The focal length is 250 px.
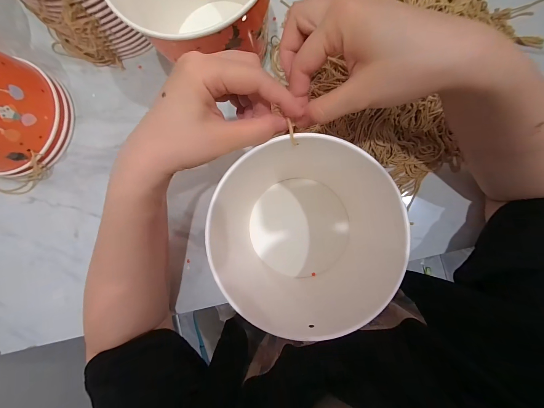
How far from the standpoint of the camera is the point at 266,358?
0.301 meters

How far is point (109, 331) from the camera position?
0.252m

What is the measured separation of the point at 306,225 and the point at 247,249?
0.272ft

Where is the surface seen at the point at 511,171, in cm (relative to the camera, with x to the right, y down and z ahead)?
(23.4, -3.1, 24.2)

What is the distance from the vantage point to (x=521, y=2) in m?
0.335

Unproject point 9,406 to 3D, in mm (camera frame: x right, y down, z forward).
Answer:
(-430, 332, 406)

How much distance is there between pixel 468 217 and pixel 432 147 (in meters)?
0.102

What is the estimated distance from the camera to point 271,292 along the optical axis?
253mm

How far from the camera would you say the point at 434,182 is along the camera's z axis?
327mm

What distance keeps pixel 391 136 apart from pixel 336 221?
0.126 m

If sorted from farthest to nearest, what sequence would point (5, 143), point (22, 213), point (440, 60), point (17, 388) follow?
point (17, 388) > point (22, 213) > point (5, 143) > point (440, 60)

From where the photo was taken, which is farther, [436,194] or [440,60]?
[436,194]

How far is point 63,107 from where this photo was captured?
345 mm

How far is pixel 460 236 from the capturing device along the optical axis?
0.324 meters

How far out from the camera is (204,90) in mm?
169

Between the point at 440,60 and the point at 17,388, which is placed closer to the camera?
the point at 440,60

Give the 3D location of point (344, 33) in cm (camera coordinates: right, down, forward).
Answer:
(4.6, -10.9, 15.8)

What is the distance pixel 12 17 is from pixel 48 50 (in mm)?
59

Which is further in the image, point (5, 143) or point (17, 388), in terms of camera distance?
point (17, 388)

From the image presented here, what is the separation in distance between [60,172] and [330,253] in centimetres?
40.4

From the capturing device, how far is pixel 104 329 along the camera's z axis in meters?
0.249

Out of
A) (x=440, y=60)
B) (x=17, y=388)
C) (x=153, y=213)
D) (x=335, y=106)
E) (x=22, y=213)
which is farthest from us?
(x=17, y=388)

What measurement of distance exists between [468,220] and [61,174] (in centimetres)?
56.7
